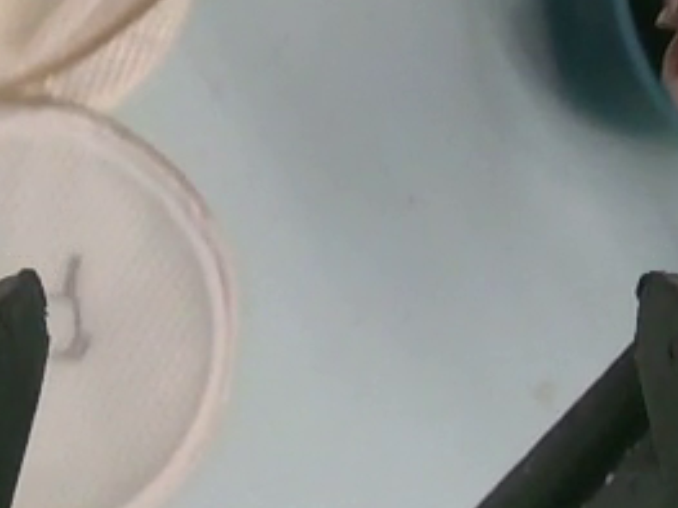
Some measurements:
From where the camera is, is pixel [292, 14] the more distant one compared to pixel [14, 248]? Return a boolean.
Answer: True
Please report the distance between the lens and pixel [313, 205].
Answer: 441 mm.
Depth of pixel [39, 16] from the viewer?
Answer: 350 mm.
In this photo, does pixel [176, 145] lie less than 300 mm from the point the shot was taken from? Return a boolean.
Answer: False
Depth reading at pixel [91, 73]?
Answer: 375 mm.
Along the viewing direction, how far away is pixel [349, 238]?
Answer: 448 mm.
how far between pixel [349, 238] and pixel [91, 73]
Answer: 136 mm.
